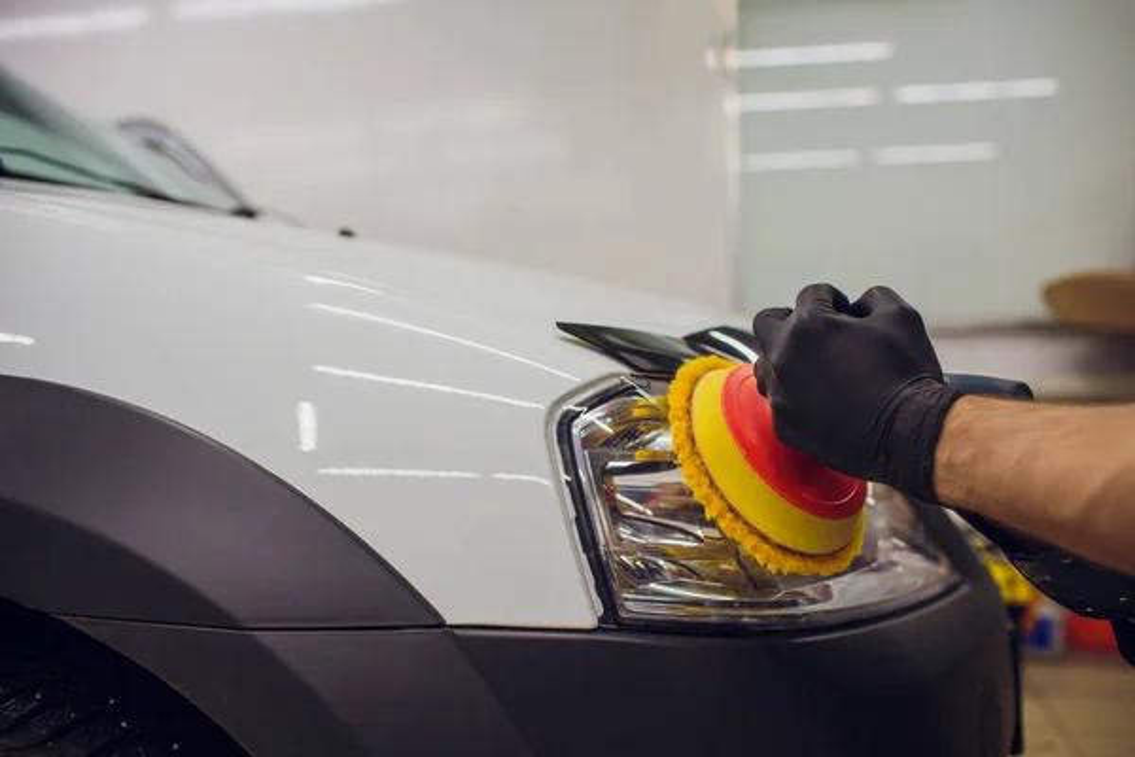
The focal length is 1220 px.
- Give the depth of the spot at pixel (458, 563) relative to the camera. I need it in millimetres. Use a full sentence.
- Seen from the camera, the spot at pixel (458, 563) lies at a depth of 840 millimetres.
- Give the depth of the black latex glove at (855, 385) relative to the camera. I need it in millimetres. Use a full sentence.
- Seen from the camera, the black latex glove at (855, 385) lies at a depth of 826 millimetres.
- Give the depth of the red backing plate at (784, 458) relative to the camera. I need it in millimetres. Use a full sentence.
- Seen from the camera, the red backing plate at (784, 458) lies at a depth of 867 millimetres.
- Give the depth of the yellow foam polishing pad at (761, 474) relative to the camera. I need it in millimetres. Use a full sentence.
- Seen from the camera, the yellow foam polishing pad at (761, 474) lies at a depth of 862 millimetres.
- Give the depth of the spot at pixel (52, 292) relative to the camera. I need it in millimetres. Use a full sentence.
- Seen from the camera, the spot at pixel (52, 292) lies at a depth of 899 millimetres.
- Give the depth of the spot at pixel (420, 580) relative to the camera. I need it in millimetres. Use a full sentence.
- Seen from the camera, the spot at pixel (420, 580) lies at a depth of 837 millimetres.
